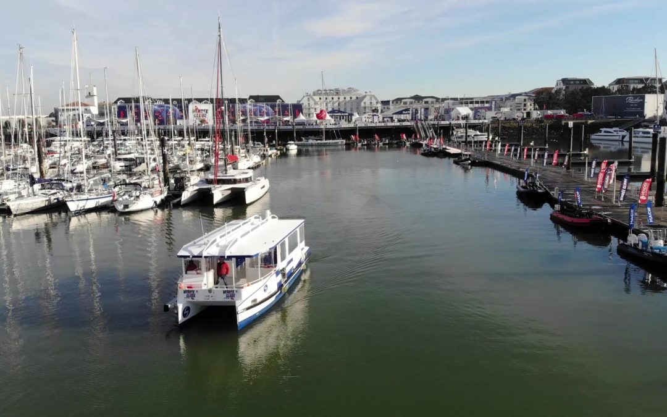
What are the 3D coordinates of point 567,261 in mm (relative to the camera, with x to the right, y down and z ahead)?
(10613, 2377, 23875)

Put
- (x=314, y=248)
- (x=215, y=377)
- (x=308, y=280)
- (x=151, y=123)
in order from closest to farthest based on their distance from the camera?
(x=215, y=377), (x=308, y=280), (x=314, y=248), (x=151, y=123)

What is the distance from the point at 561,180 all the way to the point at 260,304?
35.2m

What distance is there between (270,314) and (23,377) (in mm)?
7380

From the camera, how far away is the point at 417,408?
504 inches

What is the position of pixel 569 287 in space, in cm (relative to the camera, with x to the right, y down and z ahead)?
(908, 305, 2033)

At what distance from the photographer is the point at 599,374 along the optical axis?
14.0m

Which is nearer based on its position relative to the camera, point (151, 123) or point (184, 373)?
point (184, 373)

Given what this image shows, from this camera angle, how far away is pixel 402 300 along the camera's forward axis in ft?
63.1

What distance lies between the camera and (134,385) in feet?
45.6

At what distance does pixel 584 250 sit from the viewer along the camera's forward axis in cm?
2566

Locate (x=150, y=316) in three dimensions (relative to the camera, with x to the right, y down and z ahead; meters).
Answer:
(-6.26, 3.70, 18.03)

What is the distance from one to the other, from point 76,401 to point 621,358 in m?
14.7

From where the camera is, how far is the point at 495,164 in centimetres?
6372

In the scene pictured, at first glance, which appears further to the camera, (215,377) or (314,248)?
(314,248)

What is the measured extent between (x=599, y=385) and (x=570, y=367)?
0.94 meters

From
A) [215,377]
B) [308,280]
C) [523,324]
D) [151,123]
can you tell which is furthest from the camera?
[151,123]

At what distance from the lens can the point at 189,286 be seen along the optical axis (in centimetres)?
1659

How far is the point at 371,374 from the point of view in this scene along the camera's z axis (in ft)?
46.5

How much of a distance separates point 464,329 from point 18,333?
1435 cm

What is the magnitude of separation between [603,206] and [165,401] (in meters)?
28.5

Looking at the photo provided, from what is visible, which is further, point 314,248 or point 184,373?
point 314,248

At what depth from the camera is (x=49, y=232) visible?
31.9 m
